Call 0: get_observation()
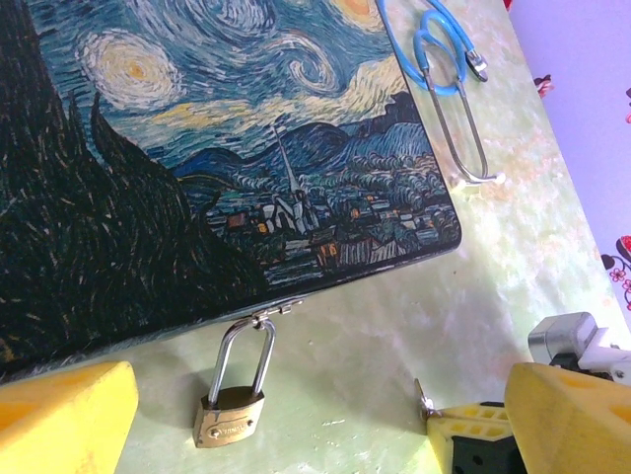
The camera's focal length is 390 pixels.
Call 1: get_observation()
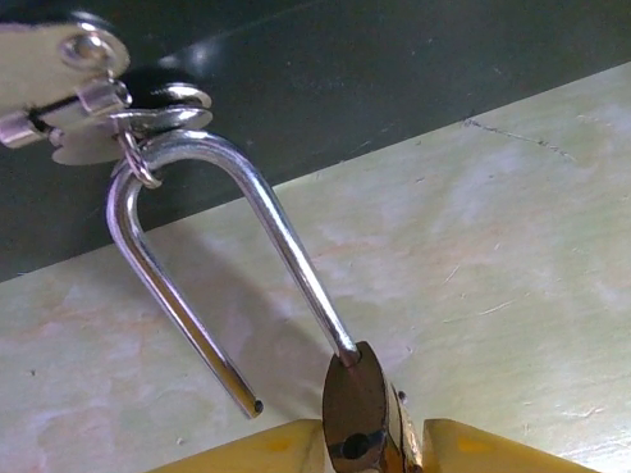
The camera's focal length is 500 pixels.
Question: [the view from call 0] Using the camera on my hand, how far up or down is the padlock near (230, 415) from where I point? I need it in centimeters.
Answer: down by 8.5

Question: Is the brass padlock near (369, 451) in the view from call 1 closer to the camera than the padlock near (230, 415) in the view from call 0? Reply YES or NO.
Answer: YES

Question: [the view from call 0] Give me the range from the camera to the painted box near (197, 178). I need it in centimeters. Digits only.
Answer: 13.5

